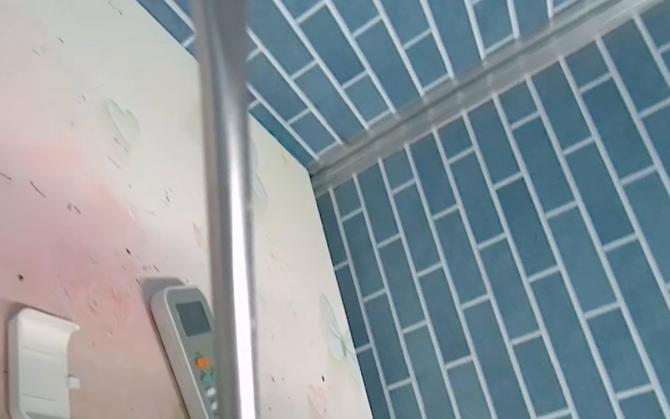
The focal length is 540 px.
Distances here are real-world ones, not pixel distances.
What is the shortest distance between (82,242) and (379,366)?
0.516m

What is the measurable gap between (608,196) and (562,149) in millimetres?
80

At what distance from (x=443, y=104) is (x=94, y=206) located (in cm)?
58.0

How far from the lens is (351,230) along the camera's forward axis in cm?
84.5

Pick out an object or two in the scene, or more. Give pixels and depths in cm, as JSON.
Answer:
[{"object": "white cover", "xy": [43, 380], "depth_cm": 24.2}]

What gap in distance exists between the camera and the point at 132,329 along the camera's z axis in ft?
1.058

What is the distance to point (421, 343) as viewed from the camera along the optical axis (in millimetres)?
737

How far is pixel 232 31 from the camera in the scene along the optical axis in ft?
0.207

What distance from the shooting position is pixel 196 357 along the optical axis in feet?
1.130

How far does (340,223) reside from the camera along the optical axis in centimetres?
85.8

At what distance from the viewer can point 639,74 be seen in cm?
74.8

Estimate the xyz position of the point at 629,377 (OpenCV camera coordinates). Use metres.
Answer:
(0.324, 0.178, 0.625)

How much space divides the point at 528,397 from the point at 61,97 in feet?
1.898

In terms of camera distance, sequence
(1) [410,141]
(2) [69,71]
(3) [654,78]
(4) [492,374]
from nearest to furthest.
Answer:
(2) [69,71]
(4) [492,374]
(3) [654,78]
(1) [410,141]

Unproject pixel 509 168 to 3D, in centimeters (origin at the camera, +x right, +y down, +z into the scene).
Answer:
(22.0, -3.7, 77.5)

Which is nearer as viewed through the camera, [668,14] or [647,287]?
[647,287]

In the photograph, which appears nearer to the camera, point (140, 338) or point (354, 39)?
point (140, 338)

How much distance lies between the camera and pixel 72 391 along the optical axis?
0.257 m
